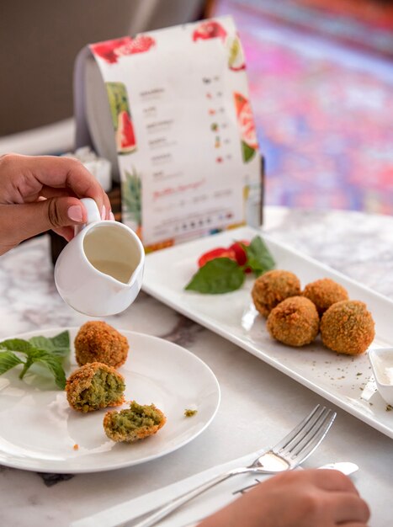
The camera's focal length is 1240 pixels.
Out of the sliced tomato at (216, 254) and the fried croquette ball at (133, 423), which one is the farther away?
the sliced tomato

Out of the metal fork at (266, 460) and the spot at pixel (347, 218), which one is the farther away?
the spot at pixel (347, 218)

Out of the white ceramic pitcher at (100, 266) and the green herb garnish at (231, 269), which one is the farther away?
the green herb garnish

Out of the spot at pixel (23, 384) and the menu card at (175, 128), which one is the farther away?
the menu card at (175, 128)

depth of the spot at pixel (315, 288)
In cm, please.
94.9 cm

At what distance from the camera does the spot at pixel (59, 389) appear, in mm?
861 mm

